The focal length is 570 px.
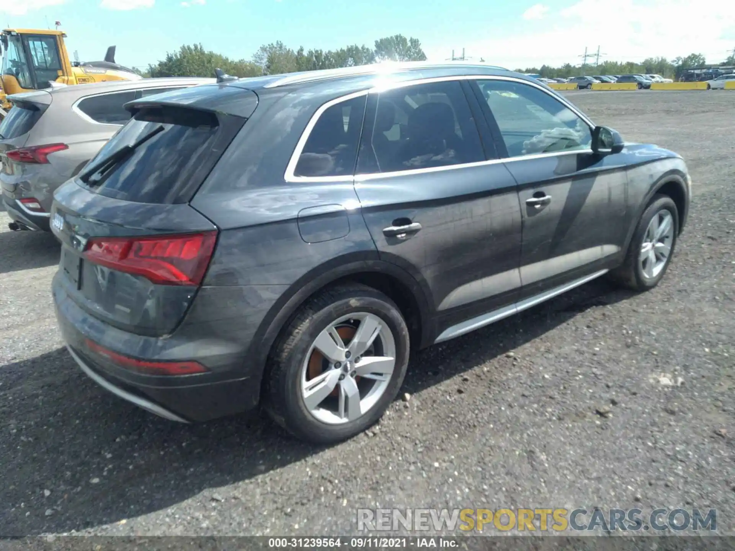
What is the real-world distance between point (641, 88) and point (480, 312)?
6077cm

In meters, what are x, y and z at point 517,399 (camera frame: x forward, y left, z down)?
(3.33, -0.87, 0.72)

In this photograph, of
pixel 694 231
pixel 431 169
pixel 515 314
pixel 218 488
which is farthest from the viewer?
pixel 694 231

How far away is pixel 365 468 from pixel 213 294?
3.77ft

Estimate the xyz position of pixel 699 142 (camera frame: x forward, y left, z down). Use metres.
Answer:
(13.02, -7.56, -3.02)

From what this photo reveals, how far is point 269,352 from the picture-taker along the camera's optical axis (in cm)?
269

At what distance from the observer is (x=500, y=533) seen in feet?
7.91

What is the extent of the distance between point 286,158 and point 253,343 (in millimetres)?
886

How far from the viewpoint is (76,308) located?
2.88 meters

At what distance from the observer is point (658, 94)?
1582 inches

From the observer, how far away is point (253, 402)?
8.92ft

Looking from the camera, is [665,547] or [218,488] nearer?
[665,547]

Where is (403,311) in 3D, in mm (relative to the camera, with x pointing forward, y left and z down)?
(3248, -203, 203)

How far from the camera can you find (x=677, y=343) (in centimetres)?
389

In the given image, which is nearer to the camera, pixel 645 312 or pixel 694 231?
pixel 645 312

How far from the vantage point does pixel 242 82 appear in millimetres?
3176

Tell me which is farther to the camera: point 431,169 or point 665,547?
point 431,169

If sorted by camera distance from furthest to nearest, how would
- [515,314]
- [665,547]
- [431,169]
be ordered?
[515,314] → [431,169] → [665,547]

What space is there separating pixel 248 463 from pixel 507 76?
2.87 meters

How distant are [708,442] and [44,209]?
20.4ft

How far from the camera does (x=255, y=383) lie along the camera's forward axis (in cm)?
267

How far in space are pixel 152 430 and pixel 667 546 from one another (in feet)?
8.36

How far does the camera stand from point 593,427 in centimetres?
304
